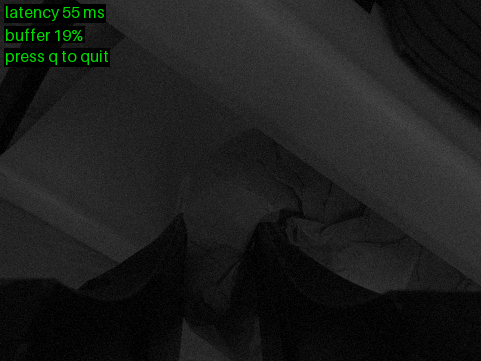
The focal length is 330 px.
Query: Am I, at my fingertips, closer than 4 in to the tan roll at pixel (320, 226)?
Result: yes
